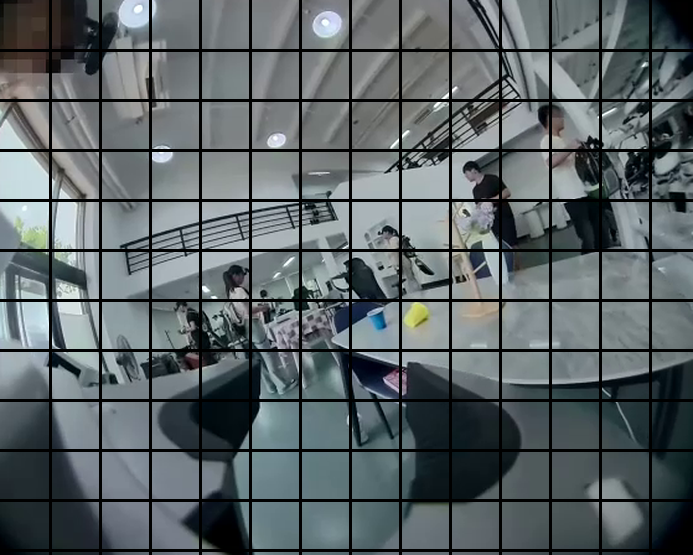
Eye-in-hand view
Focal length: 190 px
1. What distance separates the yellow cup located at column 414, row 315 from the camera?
66.7 cm
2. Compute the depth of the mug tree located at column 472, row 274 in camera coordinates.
55.3 cm
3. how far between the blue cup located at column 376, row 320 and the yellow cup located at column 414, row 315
17.2 cm
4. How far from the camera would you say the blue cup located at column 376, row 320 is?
77.9 cm
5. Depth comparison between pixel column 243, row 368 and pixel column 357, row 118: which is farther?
pixel column 357, row 118
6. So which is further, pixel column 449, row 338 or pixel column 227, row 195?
pixel column 227, row 195
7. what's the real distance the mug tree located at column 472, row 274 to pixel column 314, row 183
635.5 cm
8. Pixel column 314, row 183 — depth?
586.3 cm
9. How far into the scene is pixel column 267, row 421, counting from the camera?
139.7 cm
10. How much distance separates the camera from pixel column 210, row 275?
419.2 cm
